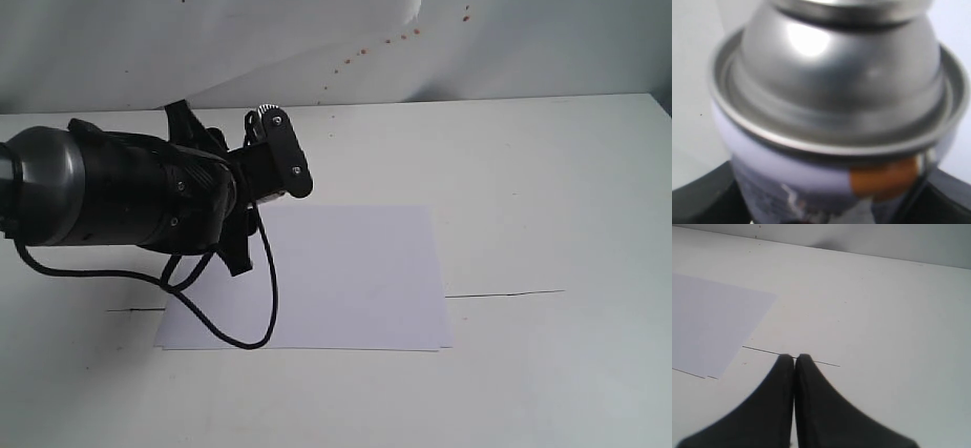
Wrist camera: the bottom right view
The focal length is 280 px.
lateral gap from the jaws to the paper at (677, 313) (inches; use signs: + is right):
-7
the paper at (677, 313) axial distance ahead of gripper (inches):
13
